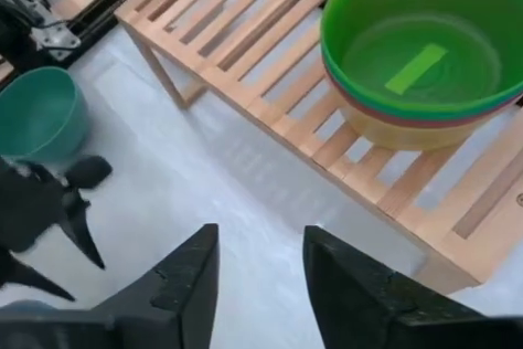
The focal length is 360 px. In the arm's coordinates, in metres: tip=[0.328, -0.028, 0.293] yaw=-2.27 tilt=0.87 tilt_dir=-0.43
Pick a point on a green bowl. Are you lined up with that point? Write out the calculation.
Green bowl: pixel (439, 45)
Spot straight below the gripper: (330, 326)
Offset right in the picture ≈ 0.101 m
Offset up in the picture ≈ 0.149 m
Picture right, in the arm's axes = (cos(yaw), sin(yaw)) = (cos(-2.27), sin(-2.27)) = (-0.644, -0.765)
Picture up, in the arm's axes = (-sin(yaw), cos(yaw)) = (0.765, -0.644)
Move = offset right × picture right + offset up × picture up = 0.101 × (-0.644, -0.765) + 0.149 × (0.765, -0.644) = (0.049, -0.173) m
New position = tip + move = (0.328, -0.028) + (0.049, -0.173) = (0.377, -0.201) m
Distance to move = √(0.049² + (-0.173)²) = 0.180 m
Lined up (within 0.02 m)? 0.180 ≥ 0.02, so no
